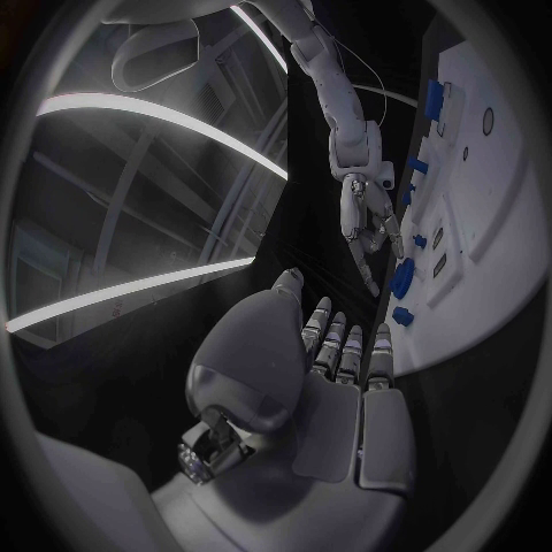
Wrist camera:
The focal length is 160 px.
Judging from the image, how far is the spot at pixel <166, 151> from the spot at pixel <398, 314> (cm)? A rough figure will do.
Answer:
243 centimeters
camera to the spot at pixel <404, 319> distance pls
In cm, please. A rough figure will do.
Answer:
13 centimeters
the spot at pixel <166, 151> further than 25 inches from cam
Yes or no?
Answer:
yes
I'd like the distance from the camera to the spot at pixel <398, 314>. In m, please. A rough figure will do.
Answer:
0.13 meters
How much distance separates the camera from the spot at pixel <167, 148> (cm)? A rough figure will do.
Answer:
147 centimeters
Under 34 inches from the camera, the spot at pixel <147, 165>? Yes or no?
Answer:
no
